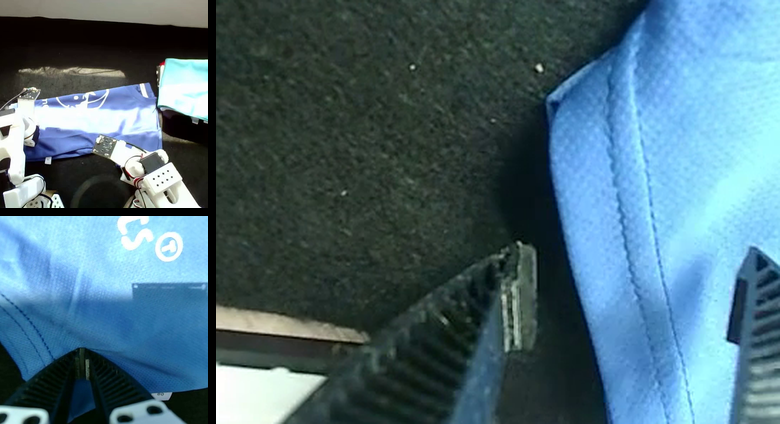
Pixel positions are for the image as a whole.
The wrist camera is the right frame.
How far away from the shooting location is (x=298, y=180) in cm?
13.6

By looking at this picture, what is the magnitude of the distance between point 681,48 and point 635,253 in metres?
0.043

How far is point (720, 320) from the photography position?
13.9 cm

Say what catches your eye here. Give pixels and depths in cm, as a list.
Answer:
- bare black table (316, 46): 12.5 cm

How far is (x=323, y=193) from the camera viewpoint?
137 mm

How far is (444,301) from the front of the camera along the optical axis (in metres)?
0.115

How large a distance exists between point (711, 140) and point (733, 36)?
21 millimetres

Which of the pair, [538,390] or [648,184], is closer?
[648,184]

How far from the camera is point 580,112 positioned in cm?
12.6

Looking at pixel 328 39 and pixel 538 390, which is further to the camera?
pixel 538 390

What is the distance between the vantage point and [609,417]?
150 mm

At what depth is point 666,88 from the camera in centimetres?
12.1

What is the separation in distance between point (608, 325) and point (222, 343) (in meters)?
0.085

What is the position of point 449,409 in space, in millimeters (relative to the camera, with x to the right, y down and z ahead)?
(-7, 27, 93)

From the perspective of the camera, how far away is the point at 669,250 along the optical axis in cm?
13.3

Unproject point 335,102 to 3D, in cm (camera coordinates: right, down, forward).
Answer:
(-3.2, -2.2, 12.9)

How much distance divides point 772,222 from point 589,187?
40 millimetres
